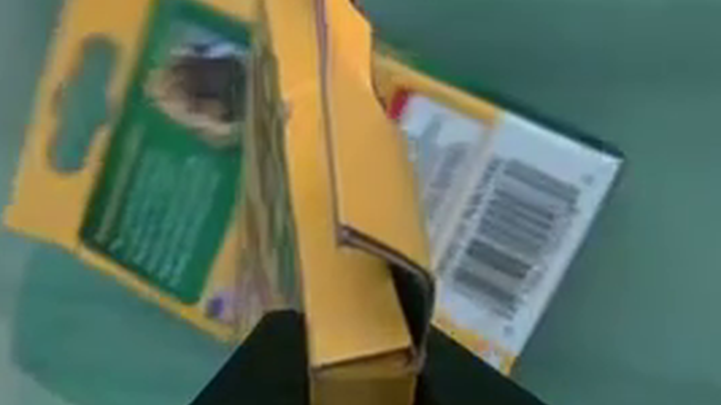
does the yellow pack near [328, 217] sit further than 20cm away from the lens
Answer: no
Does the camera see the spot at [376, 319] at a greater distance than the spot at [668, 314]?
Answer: no
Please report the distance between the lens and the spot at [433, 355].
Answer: 9.1cm
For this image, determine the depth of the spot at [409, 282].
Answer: 8.7cm
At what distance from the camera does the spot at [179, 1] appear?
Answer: 18.4cm
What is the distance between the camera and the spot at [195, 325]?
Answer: 20.7cm
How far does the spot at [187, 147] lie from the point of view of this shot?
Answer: 18.8cm
